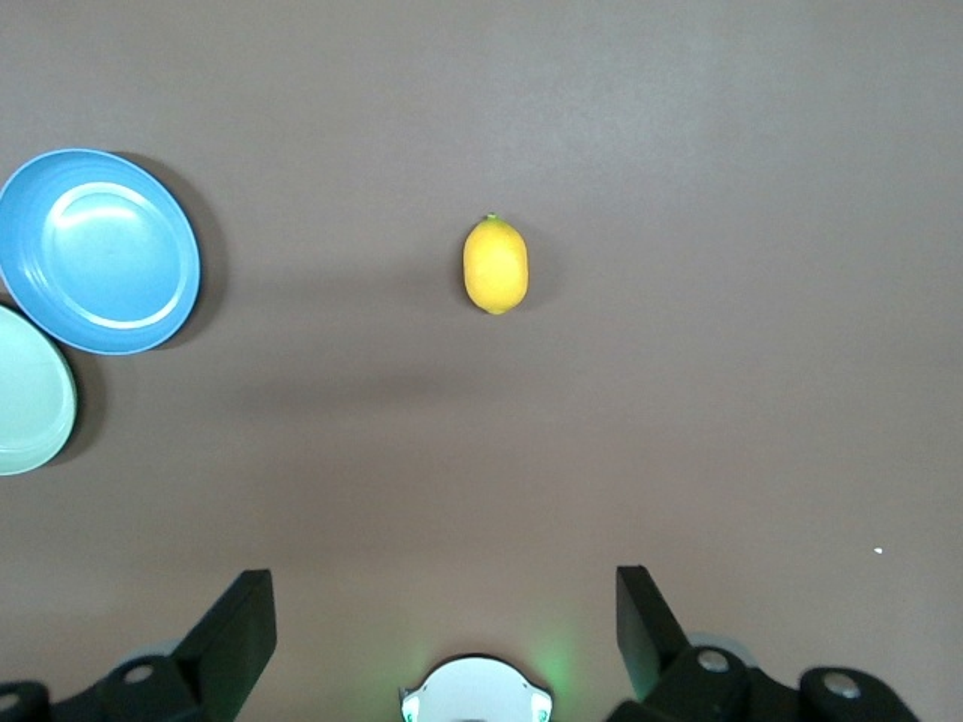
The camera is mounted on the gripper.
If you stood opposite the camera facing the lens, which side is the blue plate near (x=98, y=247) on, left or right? right
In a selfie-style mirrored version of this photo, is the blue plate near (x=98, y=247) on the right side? yes
